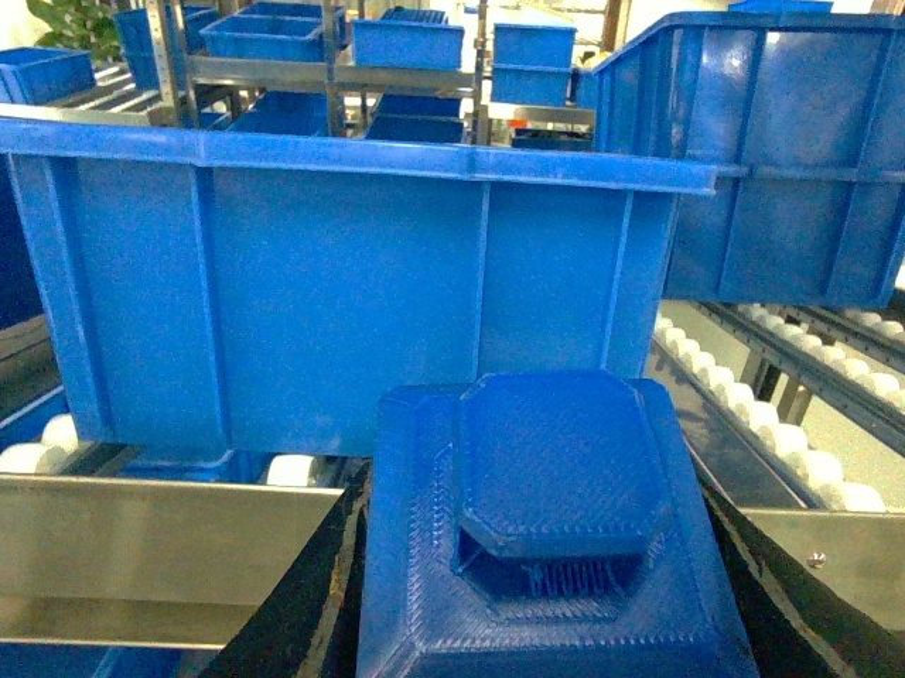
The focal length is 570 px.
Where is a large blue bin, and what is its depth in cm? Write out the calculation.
Pixel: (262, 281)
Edge pixels: (38, 280), (655, 314)
Apparent size = sqrt((655 - 38)**2 + (314 - 280)**2) = 618 px
Actual size ~ 30.6 cm
Distance = focal length * actual size / apparent size = 570 * 30.6 / 618 = 28.2 cm
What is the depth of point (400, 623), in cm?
6.0
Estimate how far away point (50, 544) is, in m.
0.261
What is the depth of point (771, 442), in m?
0.403
